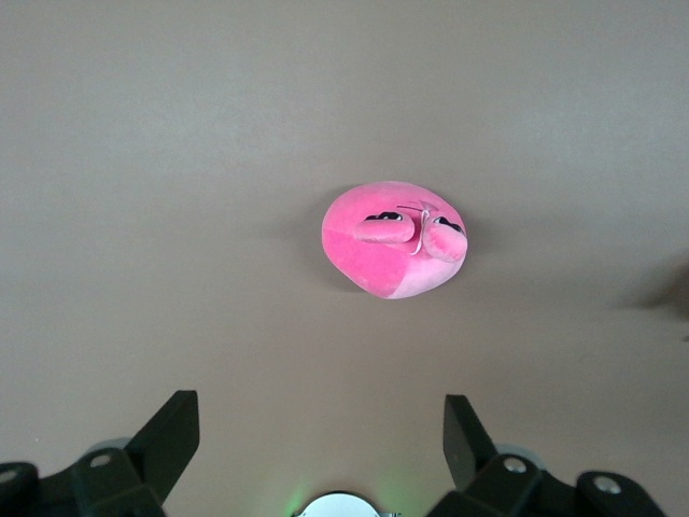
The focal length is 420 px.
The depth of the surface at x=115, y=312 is 653 mm.
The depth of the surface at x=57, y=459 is 713 mm.
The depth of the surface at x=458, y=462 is 134 mm.
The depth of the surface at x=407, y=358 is 653 mm.
